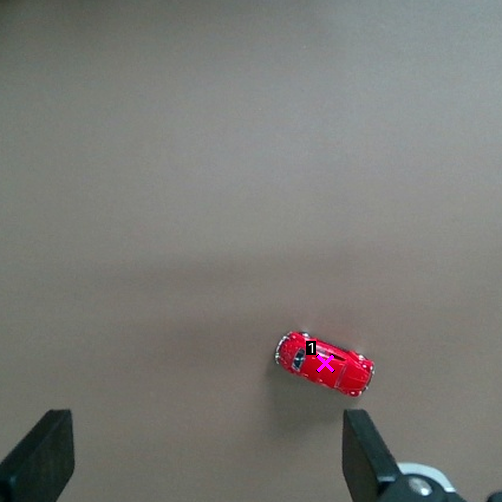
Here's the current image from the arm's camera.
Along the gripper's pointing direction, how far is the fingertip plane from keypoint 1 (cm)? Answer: 33
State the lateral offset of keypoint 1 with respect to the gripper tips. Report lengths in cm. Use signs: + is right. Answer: 11
